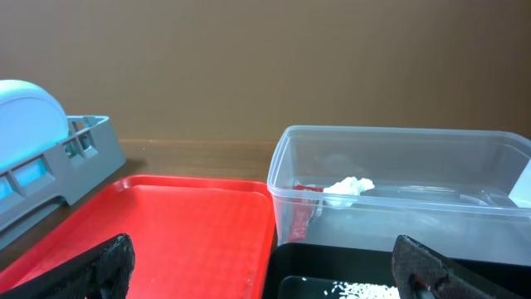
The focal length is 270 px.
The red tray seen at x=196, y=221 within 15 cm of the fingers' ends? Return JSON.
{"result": false}
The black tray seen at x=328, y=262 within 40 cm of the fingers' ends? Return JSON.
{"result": true}
